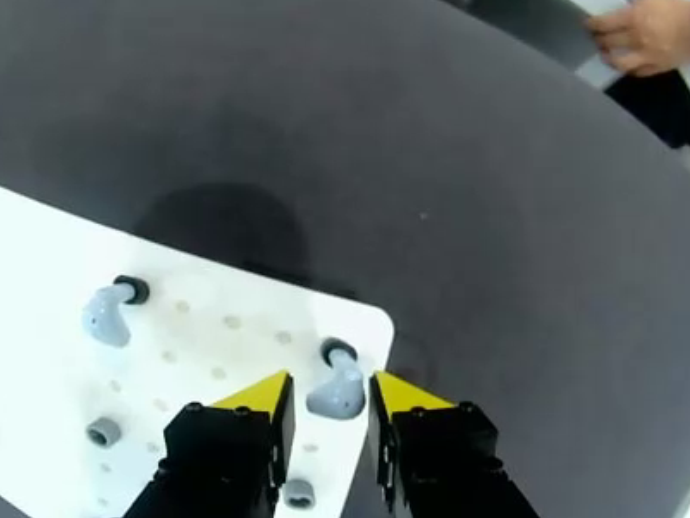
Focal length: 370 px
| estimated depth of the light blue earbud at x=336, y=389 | 9.8 cm |
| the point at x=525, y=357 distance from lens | 15.0 cm |
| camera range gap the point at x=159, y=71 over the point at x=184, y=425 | 6.2 cm |
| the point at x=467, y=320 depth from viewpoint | 14.7 cm |
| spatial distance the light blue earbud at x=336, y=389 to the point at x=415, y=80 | 14.1 cm |
